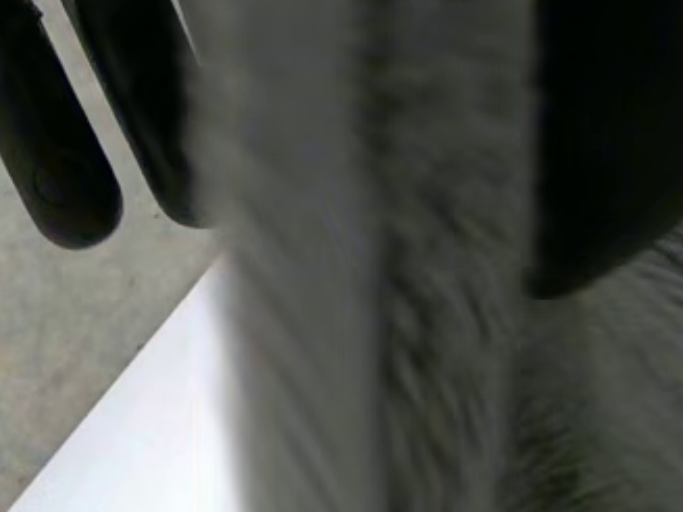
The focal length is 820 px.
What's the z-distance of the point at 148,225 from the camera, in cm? Somewhere near 52.8 cm.
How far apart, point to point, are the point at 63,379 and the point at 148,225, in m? Approximately 0.111 m.
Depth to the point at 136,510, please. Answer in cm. I'd say 38.5 cm.
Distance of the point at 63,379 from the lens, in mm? About 509 mm from the camera.
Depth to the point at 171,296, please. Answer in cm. 53.7 cm, roughly.
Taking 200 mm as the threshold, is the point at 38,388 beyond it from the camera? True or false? true
